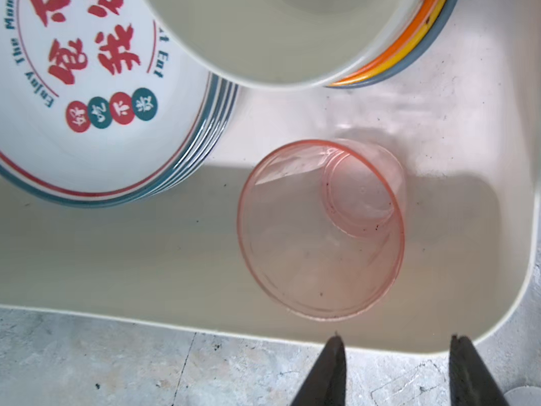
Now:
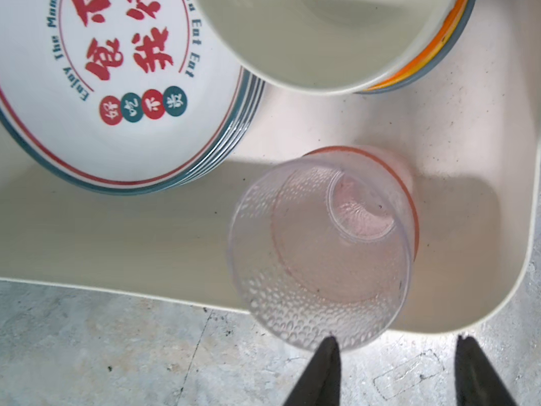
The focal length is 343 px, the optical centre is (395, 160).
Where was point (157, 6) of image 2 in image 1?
[119, 1]
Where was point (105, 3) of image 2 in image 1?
[65, 0]
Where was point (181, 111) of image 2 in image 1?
[152, 114]
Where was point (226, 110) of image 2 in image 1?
[196, 111]
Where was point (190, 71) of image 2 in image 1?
[159, 71]
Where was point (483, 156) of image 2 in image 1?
[480, 152]
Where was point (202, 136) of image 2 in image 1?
[174, 140]
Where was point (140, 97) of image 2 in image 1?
[108, 101]
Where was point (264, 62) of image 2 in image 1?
[223, 57]
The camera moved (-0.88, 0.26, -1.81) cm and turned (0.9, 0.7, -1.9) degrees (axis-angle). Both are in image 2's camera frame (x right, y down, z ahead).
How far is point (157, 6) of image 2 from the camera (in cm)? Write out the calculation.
In image 1: (119, 1)
Lens distortion: small, but non-square pixels can throw off triangulation
Depth by eye ≈ 21.6 cm
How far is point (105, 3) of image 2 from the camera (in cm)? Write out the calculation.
In image 1: (65, 0)
Lens distortion: small, but non-square pixels can throw off triangulation
Depth by eye ≈ 22.1 cm
